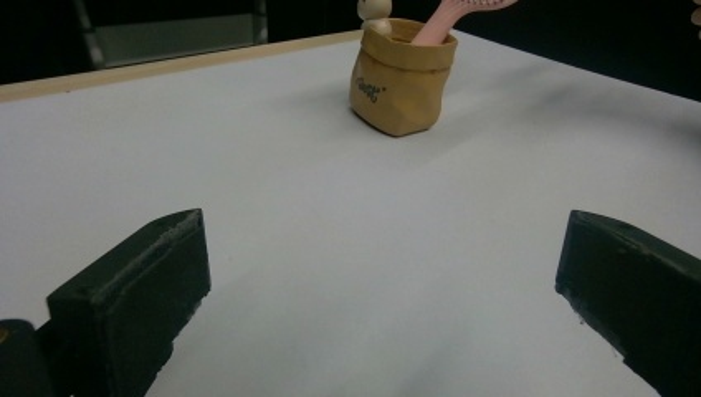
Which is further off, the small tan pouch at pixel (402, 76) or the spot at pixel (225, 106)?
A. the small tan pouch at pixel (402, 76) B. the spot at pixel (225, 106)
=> B
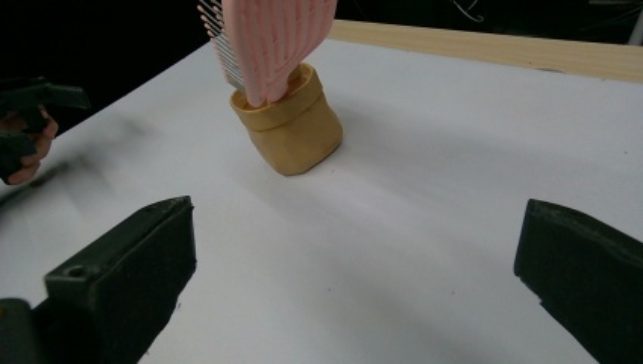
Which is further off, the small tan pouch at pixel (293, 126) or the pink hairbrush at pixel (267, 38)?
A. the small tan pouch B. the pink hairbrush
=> A
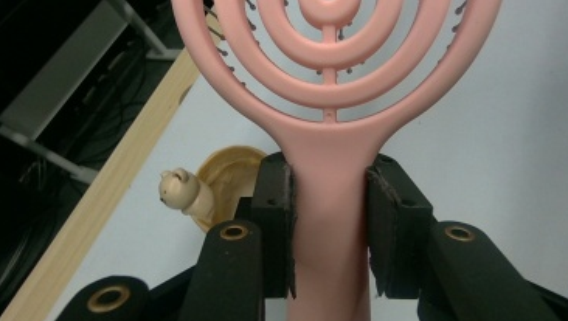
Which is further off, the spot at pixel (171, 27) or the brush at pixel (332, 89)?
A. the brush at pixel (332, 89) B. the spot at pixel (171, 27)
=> B
